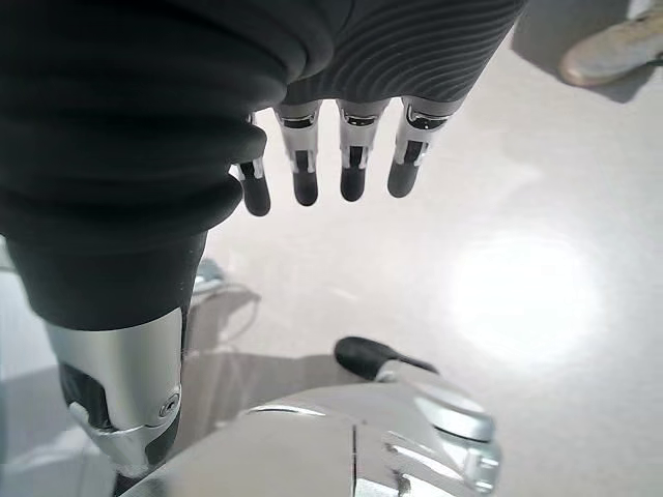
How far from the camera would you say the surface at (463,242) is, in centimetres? 57.2 centimetres
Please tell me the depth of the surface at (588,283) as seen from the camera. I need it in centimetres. 52.8 centimetres
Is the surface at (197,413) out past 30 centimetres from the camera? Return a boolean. True
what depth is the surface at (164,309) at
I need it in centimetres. 6.8 centimetres
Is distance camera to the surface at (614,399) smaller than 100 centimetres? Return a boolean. True
